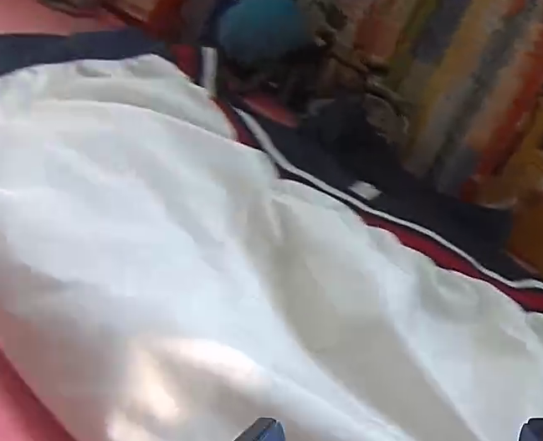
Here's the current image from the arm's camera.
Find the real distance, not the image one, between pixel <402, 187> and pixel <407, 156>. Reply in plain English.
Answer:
4.6 in or so.
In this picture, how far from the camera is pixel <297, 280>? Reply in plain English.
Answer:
Estimated at 9.9 in.
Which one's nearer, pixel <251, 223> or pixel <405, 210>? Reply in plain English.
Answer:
Pixel <251, 223> is closer.
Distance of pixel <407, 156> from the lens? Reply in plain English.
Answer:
Looks like 22.1 in.
